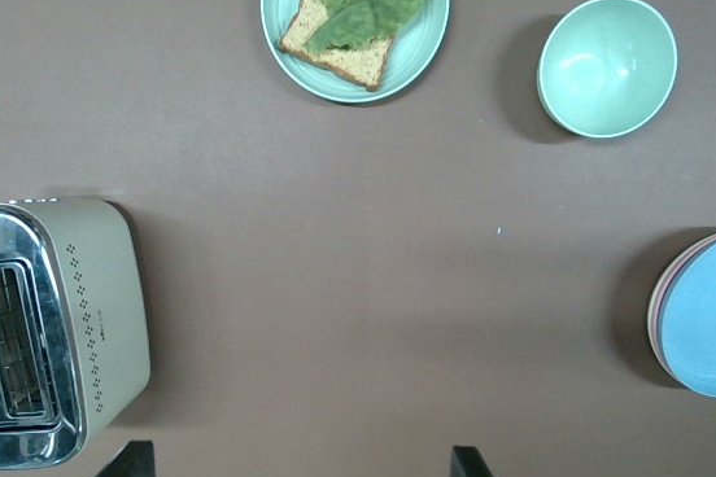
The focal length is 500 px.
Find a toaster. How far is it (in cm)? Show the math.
Position in the image: (43, 270)
Endpoints: (18, 200), (49, 466)
Apparent span = √((49 - 18)² + (466 - 200)²) = 268 px
Actual span ≈ 25.5 cm
Depth = focal length · actual span / apparent span = 500 · 25.5 / 268 = 47.6 cm
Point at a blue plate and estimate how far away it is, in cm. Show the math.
Position in the image: (698, 338)
Endpoints: (698, 245), (698, 392)
Apparent span = 392 - 245 = 147 px
Actual span ≈ 17.2 cm
Depth = focal length · actual span / apparent span = 500 · 17.2 / 147 = 58.5 cm
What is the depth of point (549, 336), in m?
0.602
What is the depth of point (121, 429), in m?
0.647
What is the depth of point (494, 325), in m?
0.602
